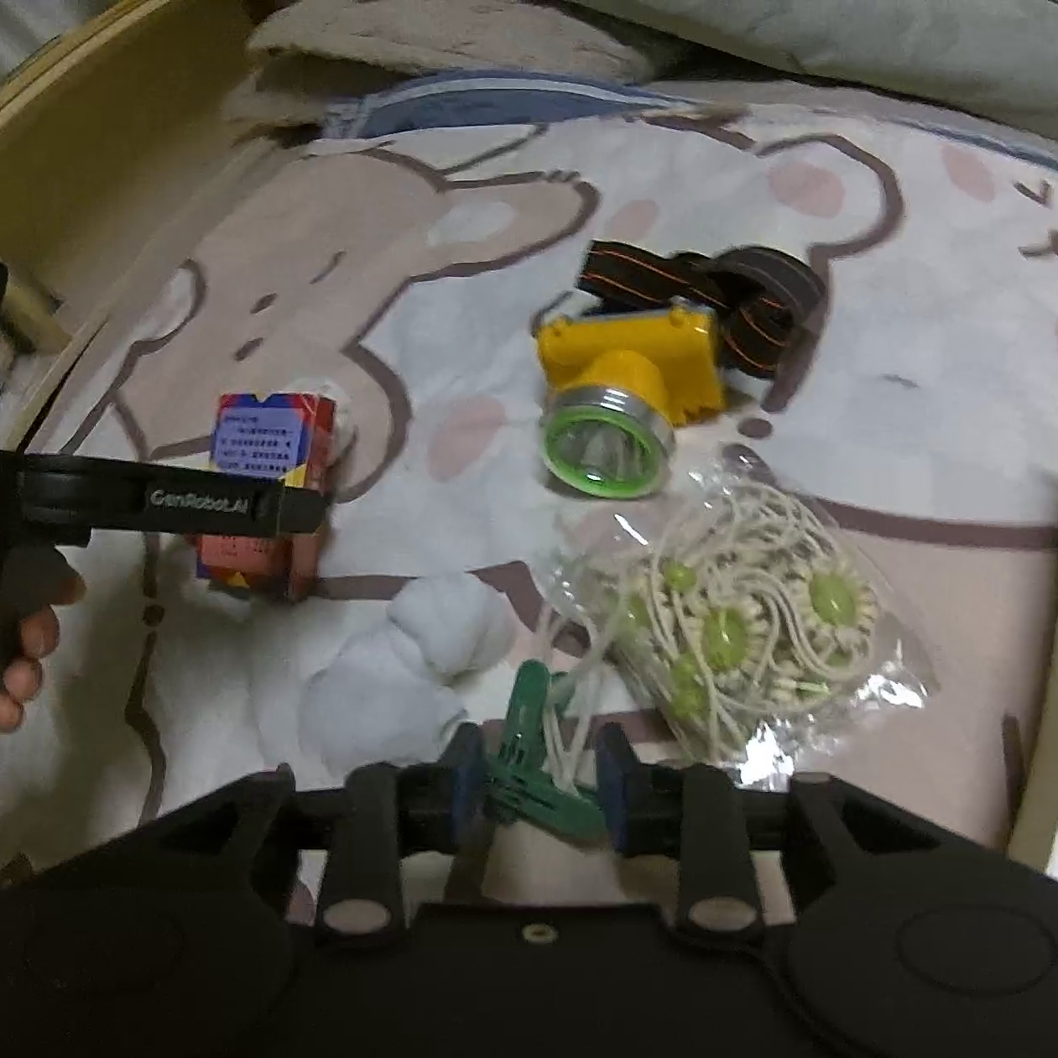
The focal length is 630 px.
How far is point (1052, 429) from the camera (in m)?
0.188
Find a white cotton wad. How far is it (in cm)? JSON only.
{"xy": [384, 702], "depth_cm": 19.0}
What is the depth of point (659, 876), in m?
0.167
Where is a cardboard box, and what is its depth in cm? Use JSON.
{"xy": [281, 433], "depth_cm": 25.6}
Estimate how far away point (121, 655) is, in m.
0.278
